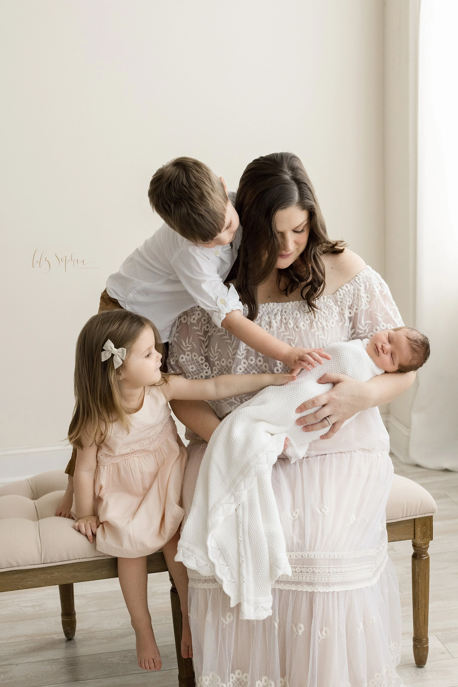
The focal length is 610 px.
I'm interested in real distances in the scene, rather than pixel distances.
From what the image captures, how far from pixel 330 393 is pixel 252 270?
1.32 ft

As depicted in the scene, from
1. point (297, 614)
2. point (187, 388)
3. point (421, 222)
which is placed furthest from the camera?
point (421, 222)

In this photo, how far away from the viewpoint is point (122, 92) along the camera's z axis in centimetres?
303

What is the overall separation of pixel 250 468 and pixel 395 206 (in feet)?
7.41

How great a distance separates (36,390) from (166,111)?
1.58 meters

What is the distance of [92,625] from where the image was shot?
2049 mm

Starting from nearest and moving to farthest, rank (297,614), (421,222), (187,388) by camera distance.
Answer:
(297,614), (187,388), (421,222)

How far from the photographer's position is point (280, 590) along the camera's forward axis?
4.50 feet

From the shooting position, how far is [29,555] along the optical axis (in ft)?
4.76

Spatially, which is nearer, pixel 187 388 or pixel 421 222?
pixel 187 388

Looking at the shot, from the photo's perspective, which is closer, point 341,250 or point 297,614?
point 297,614

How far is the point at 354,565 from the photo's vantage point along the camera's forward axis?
1.38 m

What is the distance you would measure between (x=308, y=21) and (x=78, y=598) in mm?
2874

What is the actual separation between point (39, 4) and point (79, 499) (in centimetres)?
246

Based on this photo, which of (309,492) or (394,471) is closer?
(309,492)

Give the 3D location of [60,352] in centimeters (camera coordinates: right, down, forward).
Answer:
(-88, 4, 319)

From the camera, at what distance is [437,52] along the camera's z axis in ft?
9.30

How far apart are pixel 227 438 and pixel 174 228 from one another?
20.7 inches

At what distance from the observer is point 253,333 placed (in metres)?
1.51

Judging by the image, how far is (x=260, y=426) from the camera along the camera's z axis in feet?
4.76

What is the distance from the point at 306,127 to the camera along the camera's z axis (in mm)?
3217

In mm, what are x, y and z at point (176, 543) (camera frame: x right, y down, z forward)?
(-130, 497, 1518)

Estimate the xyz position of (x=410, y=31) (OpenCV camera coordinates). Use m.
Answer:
(0.86, -1.48, 2.90)
